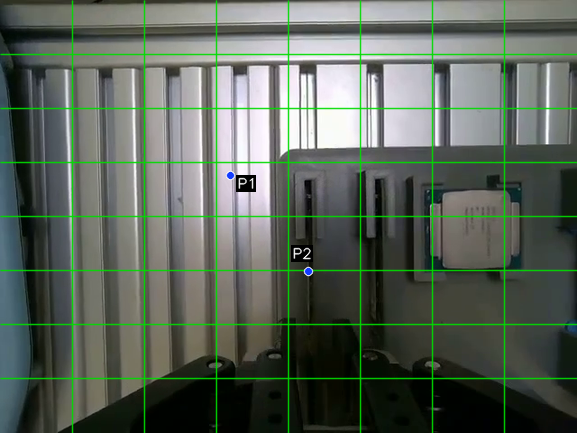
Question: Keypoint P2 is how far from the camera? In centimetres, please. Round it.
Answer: 20 cm

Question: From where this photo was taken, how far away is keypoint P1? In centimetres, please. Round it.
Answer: 21 cm

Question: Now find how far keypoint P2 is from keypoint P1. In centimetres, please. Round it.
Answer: 7 cm

